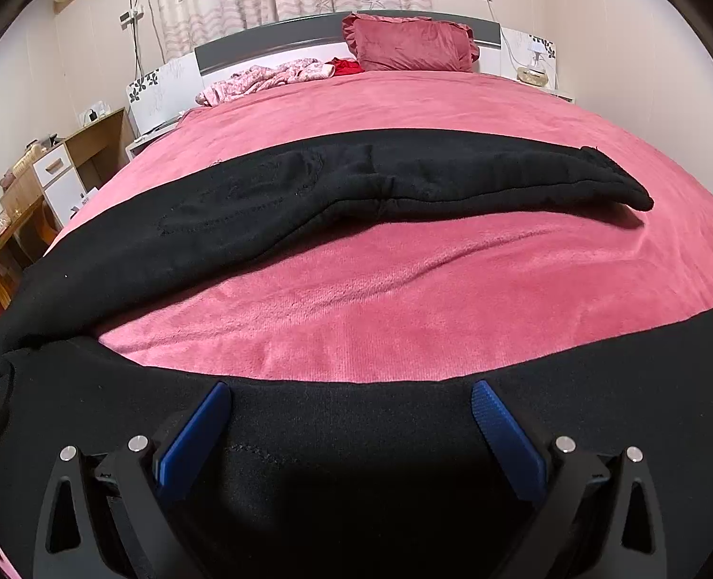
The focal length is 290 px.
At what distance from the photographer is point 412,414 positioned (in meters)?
0.098

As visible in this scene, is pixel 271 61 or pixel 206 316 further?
pixel 271 61

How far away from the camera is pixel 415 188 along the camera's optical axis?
0.175 meters

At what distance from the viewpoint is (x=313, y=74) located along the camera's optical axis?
3.436ft

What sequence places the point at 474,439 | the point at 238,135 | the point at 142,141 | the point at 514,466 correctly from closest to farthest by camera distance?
the point at 514,466 < the point at 474,439 < the point at 238,135 < the point at 142,141

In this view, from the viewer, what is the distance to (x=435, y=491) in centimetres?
7.9

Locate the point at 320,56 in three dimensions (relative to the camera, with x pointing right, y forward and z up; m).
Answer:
(-0.187, 1.245, 1.313)

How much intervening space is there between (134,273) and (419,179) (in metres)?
0.207

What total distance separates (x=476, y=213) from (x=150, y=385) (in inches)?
8.65

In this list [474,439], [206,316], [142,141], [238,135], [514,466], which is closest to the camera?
[514,466]

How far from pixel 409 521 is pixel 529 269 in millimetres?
148

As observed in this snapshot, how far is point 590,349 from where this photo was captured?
104 millimetres

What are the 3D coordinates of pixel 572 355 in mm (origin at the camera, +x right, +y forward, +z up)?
(99, 104, -29)

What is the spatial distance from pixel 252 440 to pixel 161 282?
5.00 inches

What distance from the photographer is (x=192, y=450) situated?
0.228 feet

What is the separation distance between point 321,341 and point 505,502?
10.8 cm

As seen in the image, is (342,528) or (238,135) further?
(238,135)

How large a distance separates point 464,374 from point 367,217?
0.366 ft

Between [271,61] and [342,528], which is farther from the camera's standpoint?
[271,61]

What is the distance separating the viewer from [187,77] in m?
1.160

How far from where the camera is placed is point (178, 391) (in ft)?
0.351

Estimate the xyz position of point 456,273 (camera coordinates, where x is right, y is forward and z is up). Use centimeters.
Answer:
(5.6, 15.7, 0.9)

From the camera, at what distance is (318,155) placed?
0.231m
